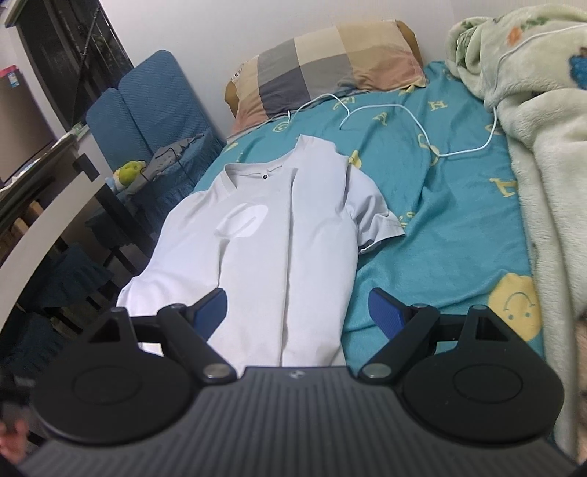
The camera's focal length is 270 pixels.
Tell which is farther away: the bed seen at <440, 227> or the surface at <466, 21>.
=> the surface at <466, 21>
what depth is the surface at <109, 194> at
=> 0.748m
How far back from the lens is the surface at <400, 60>?
=> 0.737m
Need to know if the surface at <465, 162> is further from the camera than the surface at <259, 318>. True or false?
=> true
The surface at <178, 117> or the surface at <107, 331>, which one's closer?
=> the surface at <107, 331>
How long would a straight line from the bed seen at <440, 227> to the surface at <178, 117> be?
=> 1.321m
So how far is the surface at <465, 162> from the surface at <109, 194>?
=> 0.971m
